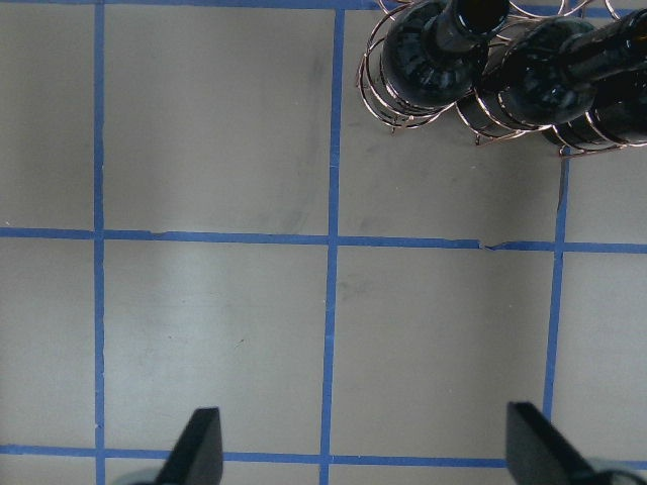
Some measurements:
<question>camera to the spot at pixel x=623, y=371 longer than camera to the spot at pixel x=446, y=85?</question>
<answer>yep</answer>
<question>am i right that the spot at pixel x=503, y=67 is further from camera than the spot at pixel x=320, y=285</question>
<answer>nope</answer>
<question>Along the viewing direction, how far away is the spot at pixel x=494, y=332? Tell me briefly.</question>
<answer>Somewhere near 49.5 cm.</answer>
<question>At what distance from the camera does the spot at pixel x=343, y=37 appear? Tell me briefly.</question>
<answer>Close to 47.1 cm.</answer>
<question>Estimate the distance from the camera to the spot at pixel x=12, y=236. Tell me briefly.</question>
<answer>About 48.7 cm.</answer>
